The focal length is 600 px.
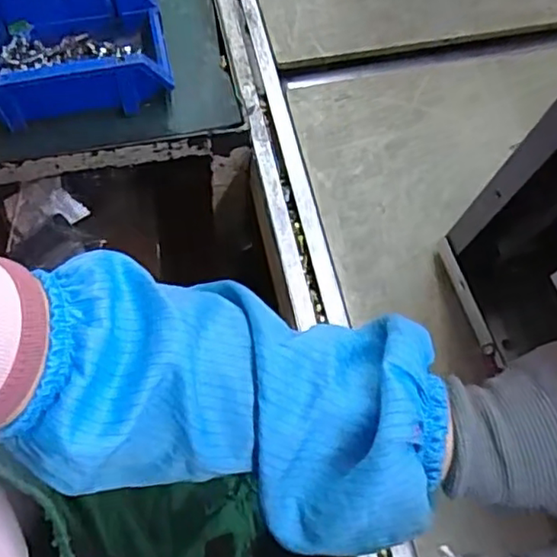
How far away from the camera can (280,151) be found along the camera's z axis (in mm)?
545

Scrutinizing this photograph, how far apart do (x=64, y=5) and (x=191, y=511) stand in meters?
0.455

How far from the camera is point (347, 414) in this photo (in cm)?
31.2

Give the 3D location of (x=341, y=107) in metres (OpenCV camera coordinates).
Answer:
(0.060, -0.163, 0.552)

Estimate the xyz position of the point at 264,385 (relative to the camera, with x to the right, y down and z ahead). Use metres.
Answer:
(-0.008, 0.051, 0.305)

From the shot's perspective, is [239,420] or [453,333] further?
[453,333]

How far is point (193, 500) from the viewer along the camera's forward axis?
0.557 m

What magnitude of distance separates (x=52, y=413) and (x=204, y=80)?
365mm

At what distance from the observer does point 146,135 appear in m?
0.500

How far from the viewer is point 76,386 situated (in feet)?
0.884

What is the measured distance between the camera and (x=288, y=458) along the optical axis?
0.311 meters

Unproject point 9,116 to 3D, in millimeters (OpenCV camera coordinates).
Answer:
(-221, -132, 461)

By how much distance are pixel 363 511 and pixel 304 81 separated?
1.326 ft

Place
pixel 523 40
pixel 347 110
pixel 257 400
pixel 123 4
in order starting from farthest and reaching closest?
1. pixel 523 40
2. pixel 347 110
3. pixel 123 4
4. pixel 257 400

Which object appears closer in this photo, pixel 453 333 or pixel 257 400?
pixel 257 400

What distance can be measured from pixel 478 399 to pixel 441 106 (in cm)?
31.9

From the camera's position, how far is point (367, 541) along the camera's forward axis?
0.318m

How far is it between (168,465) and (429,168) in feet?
1.158

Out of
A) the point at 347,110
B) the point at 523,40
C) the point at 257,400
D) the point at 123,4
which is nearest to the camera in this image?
the point at 257,400

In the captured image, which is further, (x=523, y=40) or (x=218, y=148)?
(x=523, y=40)

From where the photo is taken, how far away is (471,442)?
325 millimetres

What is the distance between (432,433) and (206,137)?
1.021ft

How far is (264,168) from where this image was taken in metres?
0.522
